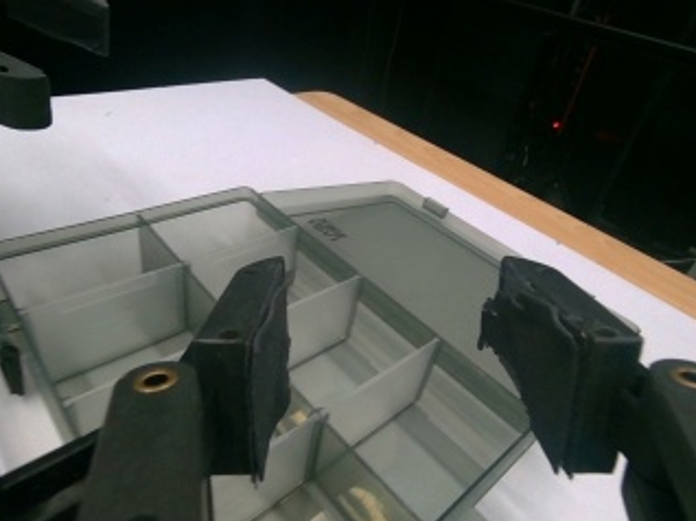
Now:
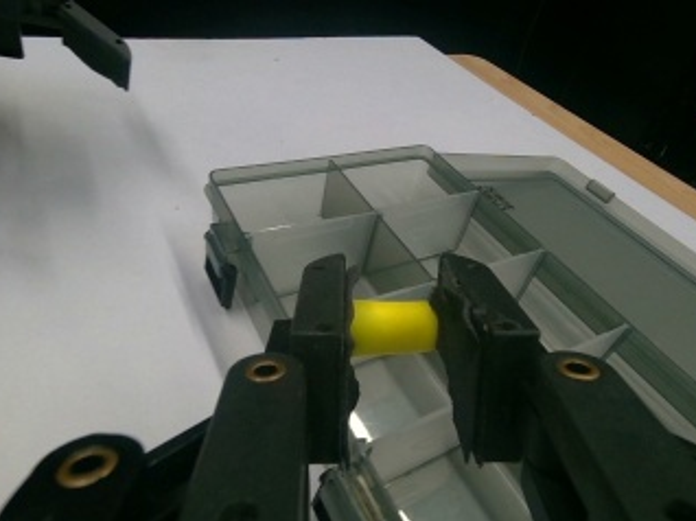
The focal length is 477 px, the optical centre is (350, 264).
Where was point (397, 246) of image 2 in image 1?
[205, 296]
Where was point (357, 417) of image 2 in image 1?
hidden
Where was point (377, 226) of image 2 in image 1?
[186, 278]
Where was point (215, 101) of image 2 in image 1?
[31, 164]
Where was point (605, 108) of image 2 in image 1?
[467, 128]
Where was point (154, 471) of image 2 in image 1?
on the gripper
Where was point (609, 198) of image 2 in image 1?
[444, 213]
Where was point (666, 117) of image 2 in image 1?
[520, 130]
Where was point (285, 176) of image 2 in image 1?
[86, 237]
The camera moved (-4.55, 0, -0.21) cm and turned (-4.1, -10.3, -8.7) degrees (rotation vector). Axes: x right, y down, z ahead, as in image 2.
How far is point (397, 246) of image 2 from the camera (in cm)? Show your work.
Same point in image 1: (205, 296)
Lens distortion: small
With the camera's turn undone = (205, 296) rotated by (4.1, 10.3, 8.7) degrees = (294, 246)
Shift in x = 294 − 397 = -103 px
Pixels from centre = 294 − 350 = -56 px
Depth = (focal length × move right − pixels from centre × move ahead) / shift = (477 × (-4.55) − (-56) × (-0.21)) / (-103) = (-2170.35 − 11.76) / (-103) = -2182.11 / (-103) = 21.2 cm
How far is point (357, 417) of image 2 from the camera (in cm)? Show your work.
Same point in image 1: hidden, so can't triangulate
Depth by eye ≈ 18.5 cm
